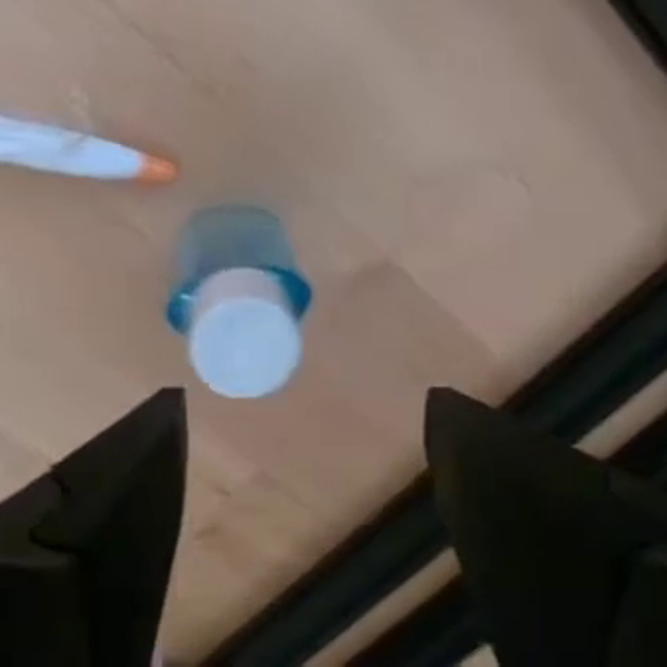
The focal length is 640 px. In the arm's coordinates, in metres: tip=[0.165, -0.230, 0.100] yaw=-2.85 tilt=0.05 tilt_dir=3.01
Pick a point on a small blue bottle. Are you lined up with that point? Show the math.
Small blue bottle: pixel (241, 298)
Where the gripper would land: (299, 356)
Offset right in the image ~ -0.012 m
Offset up in the image ~ 0.012 m
Image right, in the arm's axes = (cos(yaw), sin(yaw)) = (cos(-2.85), sin(-2.85)) = (-0.958, -0.287)
Image up, in the arm's axes = (-sin(yaw), cos(yaw)) = (0.287, -0.958)
Move = offset right * image right + offset up * image up = -0.012 * (-0.958, -0.287) + 0.012 * (0.287, -0.958) = (0.015, -0.008) m
Target = tip + move = (0.165, -0.230) + (0.015, -0.008) = (0.180, -0.238) m
Distance to move = sqrt(0.015**2 + (-0.008)**2) = 0.017 m
Lined up (within 0.02 m)? 0.017 < 0.02, so yes
